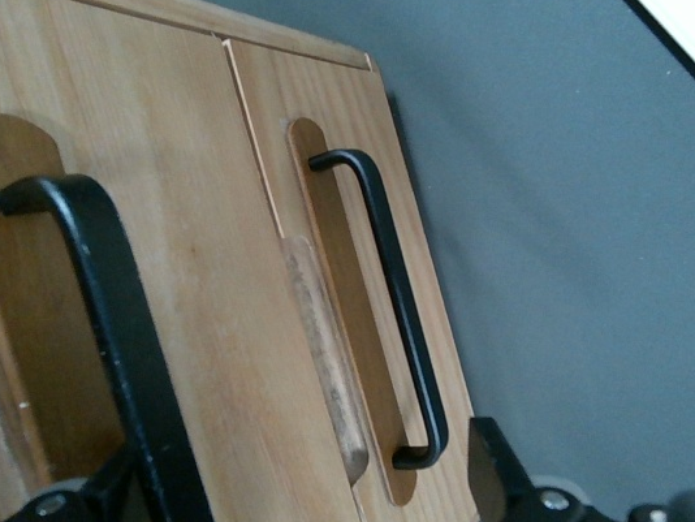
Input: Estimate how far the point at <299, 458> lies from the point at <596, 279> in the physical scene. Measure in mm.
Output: 227 mm.
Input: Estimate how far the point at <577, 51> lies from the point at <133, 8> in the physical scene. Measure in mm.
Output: 251 mm.
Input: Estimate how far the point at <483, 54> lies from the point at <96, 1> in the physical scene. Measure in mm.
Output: 242 mm.
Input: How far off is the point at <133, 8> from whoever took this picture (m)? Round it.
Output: 0.18 m.
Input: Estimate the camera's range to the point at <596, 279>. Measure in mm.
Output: 325 mm.
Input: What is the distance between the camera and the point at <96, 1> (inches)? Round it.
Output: 7 in.
